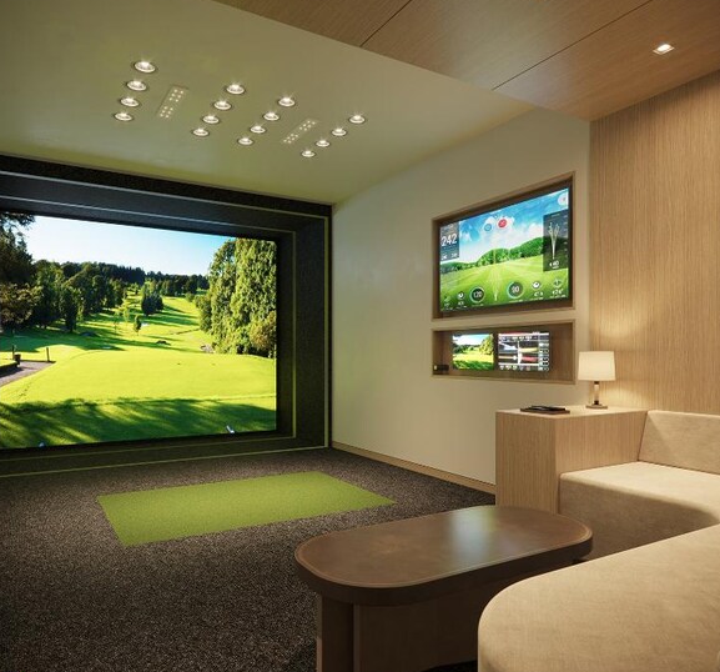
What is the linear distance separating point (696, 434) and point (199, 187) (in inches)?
202

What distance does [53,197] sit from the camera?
19.5 feet

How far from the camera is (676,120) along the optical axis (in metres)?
3.61

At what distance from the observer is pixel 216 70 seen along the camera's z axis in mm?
3893

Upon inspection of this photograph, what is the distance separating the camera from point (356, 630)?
1920 mm

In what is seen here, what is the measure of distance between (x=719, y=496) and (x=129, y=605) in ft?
8.95

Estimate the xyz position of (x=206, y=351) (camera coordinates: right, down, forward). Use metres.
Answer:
(-1.88, 0.19, 7.15)

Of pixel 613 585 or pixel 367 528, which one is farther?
pixel 367 528

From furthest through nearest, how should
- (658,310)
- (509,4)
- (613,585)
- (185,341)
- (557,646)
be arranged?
1. (185,341)
2. (658,310)
3. (509,4)
4. (613,585)
5. (557,646)

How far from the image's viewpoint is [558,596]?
1.54 metres

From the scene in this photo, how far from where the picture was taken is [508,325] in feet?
15.8

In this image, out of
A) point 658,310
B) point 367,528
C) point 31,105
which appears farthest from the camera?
point 31,105

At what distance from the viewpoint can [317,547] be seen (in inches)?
82.5

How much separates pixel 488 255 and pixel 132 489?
12.0ft

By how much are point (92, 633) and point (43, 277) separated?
4882 millimetres

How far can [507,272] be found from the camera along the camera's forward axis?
4.87 meters

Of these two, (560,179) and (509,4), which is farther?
(560,179)

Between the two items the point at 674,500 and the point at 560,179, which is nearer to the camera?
the point at 674,500

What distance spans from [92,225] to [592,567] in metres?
6.30

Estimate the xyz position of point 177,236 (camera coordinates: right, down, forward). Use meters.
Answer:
(-2.19, -1.19, 7.04)

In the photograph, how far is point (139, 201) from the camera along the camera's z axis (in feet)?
20.2

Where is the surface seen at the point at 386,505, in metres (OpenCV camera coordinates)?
(0.20, 1.27, 4.41)

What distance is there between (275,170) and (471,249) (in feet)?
7.12
